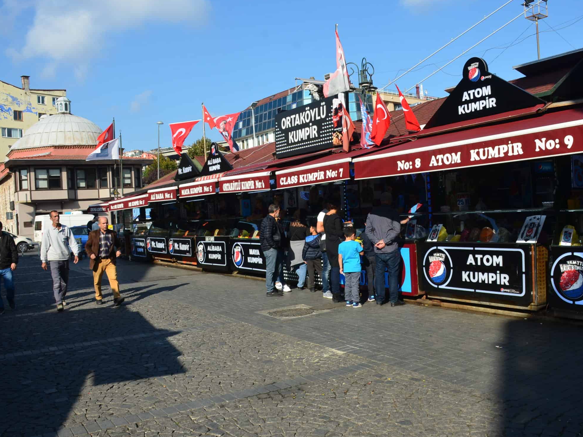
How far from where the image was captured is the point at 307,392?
213 inches

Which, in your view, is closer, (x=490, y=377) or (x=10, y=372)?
(x=490, y=377)

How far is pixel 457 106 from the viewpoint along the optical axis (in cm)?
999

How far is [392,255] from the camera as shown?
9.51 m

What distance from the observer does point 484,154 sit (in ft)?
25.9

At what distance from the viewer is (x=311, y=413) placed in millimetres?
4855

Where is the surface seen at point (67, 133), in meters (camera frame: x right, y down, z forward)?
(-23.20, -8.77, 58.66)

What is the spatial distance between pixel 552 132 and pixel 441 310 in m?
3.49

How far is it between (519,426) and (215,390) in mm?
2870

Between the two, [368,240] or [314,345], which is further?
[368,240]

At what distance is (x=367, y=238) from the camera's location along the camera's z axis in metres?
9.99

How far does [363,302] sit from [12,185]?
55737 millimetres

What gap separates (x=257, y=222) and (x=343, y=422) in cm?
1115

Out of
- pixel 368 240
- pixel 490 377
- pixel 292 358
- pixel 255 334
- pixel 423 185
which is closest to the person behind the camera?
pixel 490 377

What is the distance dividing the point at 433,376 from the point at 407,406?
0.89m

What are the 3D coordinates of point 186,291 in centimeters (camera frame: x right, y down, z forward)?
(-246, 171, 1311)

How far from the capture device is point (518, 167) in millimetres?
11735

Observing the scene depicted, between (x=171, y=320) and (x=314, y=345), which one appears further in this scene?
(x=171, y=320)

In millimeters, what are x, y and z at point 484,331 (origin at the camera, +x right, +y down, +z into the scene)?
(2625, 1540, 7477)

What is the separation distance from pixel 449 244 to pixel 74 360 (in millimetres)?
5886

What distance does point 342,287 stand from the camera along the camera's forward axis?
37.5ft

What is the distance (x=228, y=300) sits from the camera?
37.6 ft

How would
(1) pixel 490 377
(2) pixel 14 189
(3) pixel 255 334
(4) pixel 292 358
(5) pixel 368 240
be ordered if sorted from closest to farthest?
(1) pixel 490 377 < (4) pixel 292 358 < (3) pixel 255 334 < (5) pixel 368 240 < (2) pixel 14 189
